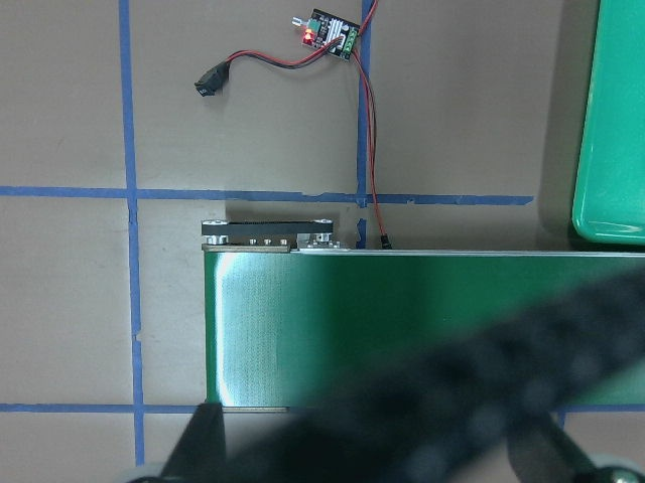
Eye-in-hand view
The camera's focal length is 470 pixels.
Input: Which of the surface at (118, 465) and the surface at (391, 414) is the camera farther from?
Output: The surface at (118, 465) is more distant.
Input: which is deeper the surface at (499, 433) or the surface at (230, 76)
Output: The surface at (230, 76) is deeper.
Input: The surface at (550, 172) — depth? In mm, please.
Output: Roughly 498 mm from the viewpoint.
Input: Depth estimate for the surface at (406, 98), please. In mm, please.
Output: I'd say 483 mm.
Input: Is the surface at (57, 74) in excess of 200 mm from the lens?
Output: Yes
